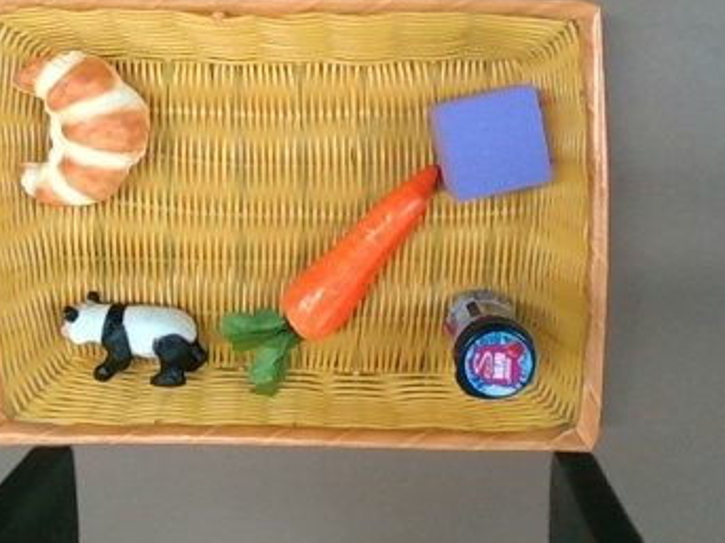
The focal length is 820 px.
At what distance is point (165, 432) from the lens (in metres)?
0.54

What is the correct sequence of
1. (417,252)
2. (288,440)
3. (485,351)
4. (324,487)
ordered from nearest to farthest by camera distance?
(485,351) → (288,440) → (417,252) → (324,487)

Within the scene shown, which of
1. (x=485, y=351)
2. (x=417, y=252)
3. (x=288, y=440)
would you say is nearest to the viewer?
(x=485, y=351)

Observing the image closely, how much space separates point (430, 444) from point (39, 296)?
281 mm

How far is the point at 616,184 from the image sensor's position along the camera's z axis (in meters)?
0.56

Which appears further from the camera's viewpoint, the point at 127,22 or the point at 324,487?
the point at 324,487

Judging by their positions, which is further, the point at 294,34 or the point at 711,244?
the point at 711,244

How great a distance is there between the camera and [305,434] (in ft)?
1.75

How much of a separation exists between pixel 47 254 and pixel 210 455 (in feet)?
0.60

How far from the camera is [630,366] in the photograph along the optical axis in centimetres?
59.3

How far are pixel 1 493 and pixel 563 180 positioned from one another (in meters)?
0.44

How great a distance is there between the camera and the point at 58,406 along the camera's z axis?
55.0 cm

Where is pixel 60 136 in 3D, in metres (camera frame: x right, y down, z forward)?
(-0.191, -0.086, 0.511)

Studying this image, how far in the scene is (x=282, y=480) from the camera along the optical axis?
0.61 m

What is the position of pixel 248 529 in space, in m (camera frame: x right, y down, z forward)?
(-0.083, 0.186, 0.616)

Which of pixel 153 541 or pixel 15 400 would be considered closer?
pixel 15 400

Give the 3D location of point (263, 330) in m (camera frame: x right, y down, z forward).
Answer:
(-0.067, 0.039, 0.562)

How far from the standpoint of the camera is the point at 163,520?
615mm

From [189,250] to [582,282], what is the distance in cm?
26.4

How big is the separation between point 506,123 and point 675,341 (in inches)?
8.60

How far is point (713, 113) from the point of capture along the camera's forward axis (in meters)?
0.56

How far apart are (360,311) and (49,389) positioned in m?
0.22

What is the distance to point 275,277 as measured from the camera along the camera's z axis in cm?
57.4
